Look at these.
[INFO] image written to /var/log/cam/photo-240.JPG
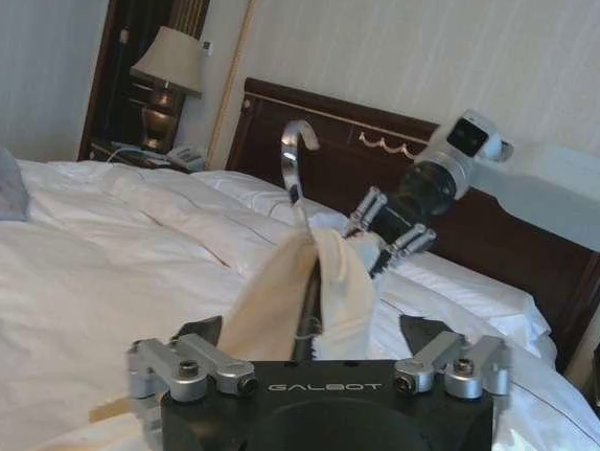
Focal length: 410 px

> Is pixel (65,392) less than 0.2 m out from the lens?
No.
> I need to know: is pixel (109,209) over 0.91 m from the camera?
Yes.
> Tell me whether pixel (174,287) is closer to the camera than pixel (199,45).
Yes.
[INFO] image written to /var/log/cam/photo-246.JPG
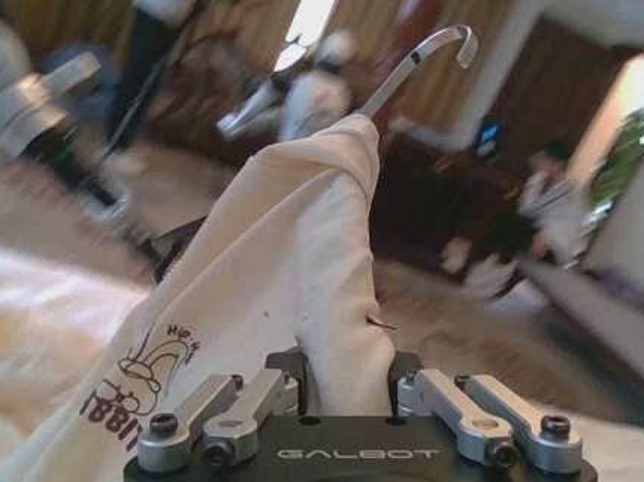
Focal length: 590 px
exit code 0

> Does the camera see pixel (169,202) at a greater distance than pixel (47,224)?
Yes.
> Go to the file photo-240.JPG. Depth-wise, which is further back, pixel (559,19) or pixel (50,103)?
Pixel (50,103).
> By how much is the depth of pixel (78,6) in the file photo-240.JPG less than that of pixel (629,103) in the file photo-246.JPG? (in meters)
1.57 m.
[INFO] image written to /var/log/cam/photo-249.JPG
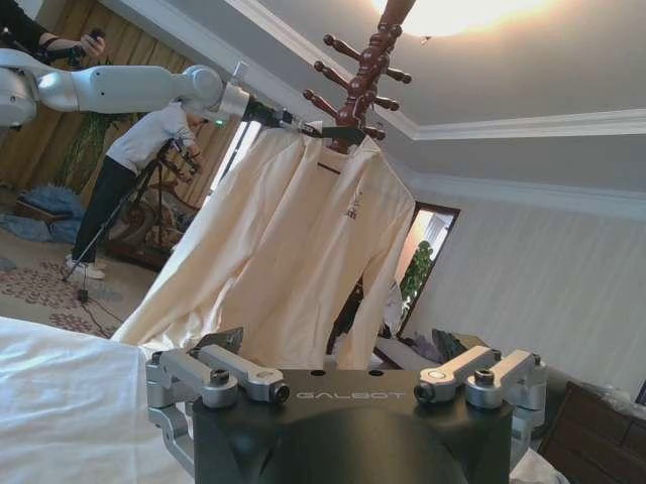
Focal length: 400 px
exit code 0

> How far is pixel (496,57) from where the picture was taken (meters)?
2.68 m.
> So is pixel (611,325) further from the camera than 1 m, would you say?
Yes.
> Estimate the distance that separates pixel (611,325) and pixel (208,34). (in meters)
4.65 m.
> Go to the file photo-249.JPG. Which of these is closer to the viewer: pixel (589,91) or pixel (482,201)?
Pixel (589,91).
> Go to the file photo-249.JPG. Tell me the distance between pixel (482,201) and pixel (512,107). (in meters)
1.66 m.
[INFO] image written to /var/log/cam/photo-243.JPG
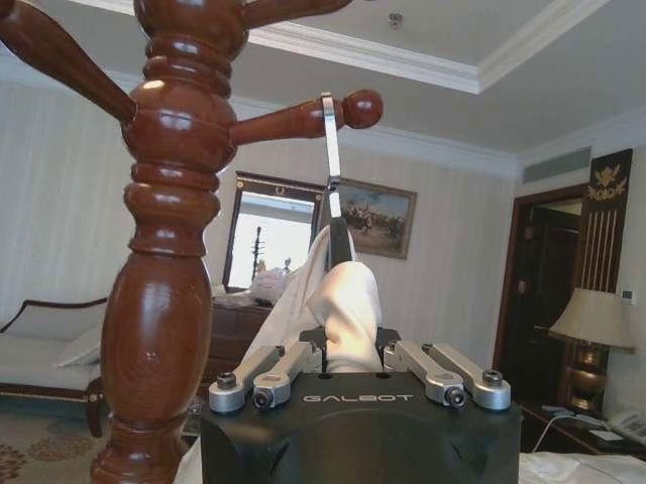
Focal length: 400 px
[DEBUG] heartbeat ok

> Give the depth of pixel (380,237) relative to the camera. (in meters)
3.54 m.
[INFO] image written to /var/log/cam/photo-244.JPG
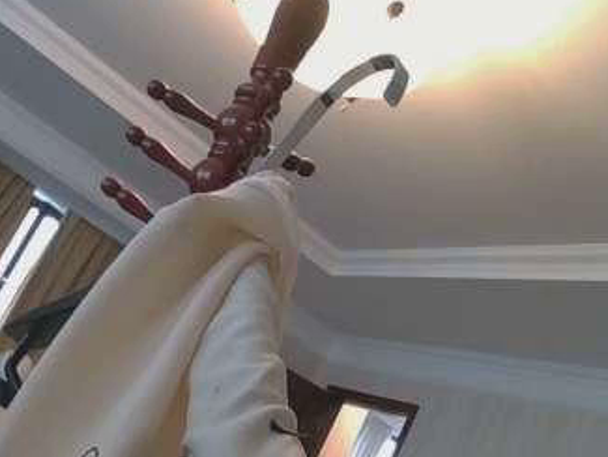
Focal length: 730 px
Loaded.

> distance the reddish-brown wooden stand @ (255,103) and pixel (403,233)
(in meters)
3.01 m.
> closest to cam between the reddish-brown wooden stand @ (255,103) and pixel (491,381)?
The reddish-brown wooden stand @ (255,103).
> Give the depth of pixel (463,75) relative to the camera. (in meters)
2.68 m.
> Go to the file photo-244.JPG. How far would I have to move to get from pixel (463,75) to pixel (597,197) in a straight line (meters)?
0.77 m.
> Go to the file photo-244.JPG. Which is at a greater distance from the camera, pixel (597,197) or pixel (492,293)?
Pixel (492,293).
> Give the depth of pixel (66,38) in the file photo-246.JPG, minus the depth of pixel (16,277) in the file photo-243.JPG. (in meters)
1.65 m.
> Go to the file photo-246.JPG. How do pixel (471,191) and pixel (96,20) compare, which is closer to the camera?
Pixel (471,191).
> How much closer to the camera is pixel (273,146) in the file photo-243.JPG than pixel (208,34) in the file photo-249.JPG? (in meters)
0.78 m.
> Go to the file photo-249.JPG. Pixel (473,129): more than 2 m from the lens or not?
Yes.
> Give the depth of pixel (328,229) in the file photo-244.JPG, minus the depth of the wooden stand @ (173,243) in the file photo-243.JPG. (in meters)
4.12 m.
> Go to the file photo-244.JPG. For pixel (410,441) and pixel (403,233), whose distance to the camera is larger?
Pixel (410,441).
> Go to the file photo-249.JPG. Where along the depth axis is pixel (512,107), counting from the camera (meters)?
3.20 m.
